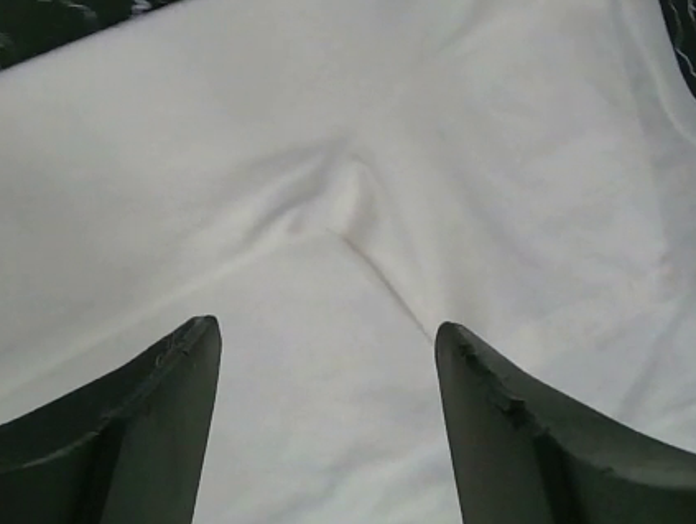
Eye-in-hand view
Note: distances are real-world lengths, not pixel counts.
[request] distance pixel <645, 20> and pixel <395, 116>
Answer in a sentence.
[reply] My estimate is 7.9 in.
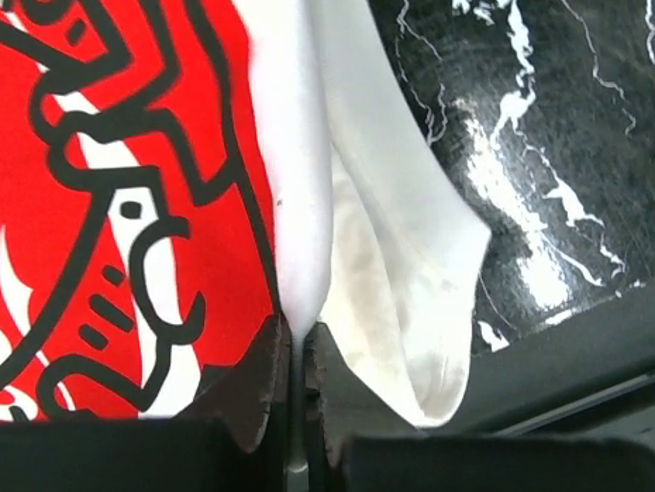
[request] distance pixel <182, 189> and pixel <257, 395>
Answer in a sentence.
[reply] My estimate is 4.4 in.
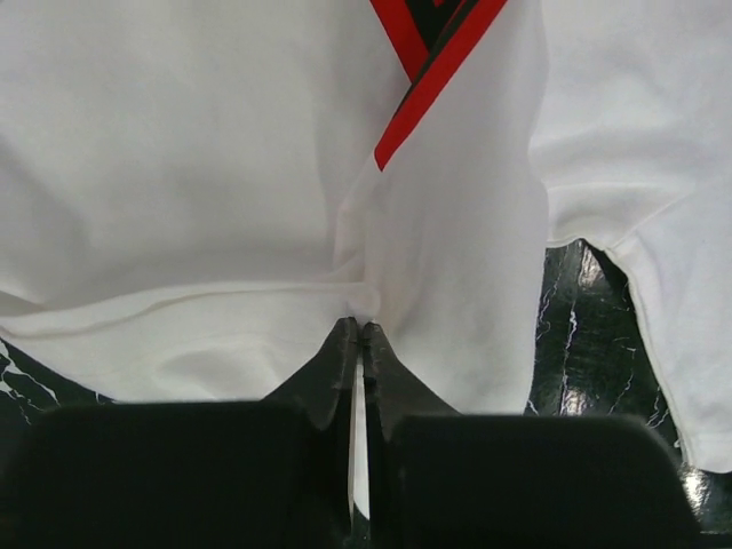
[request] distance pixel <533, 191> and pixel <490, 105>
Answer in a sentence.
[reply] My estimate is 1.3 in.
